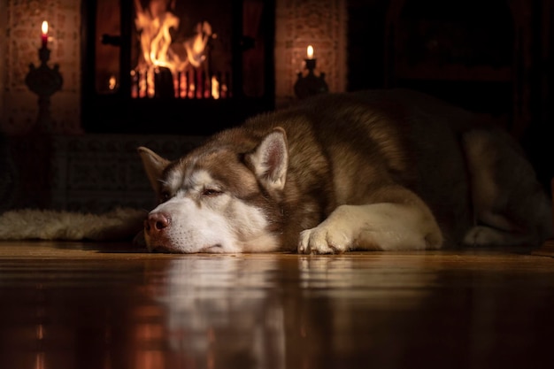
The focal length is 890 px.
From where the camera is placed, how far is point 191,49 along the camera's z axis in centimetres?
564

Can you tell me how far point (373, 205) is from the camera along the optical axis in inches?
105

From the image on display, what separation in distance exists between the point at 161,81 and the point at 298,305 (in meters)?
4.66

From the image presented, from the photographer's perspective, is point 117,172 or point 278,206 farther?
point 117,172

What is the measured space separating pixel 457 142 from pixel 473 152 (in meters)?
0.07

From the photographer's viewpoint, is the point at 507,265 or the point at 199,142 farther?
the point at 199,142

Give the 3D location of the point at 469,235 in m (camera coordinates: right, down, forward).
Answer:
(0.70, 0.19, 3.26)

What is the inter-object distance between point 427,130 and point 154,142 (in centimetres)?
265

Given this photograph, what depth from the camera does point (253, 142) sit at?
9.34 feet

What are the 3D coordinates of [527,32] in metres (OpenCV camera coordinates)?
(1.63, -0.99, 5.78)

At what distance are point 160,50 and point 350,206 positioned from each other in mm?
3305

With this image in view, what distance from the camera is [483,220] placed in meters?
3.35

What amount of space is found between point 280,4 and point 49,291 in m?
4.75

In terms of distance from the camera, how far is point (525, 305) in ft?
3.40

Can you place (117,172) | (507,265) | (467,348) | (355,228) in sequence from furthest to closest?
(117,172) → (355,228) → (507,265) → (467,348)

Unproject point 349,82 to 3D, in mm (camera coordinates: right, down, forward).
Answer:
(473, -667, 5840)

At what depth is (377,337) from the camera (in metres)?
0.72

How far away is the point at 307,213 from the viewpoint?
8.87ft

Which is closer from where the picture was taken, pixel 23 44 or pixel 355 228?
pixel 355 228

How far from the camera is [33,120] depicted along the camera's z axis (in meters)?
5.64

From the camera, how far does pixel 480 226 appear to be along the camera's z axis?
10.9 ft

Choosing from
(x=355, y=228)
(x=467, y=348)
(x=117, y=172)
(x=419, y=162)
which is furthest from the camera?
(x=117, y=172)

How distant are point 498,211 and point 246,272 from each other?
1.92 m
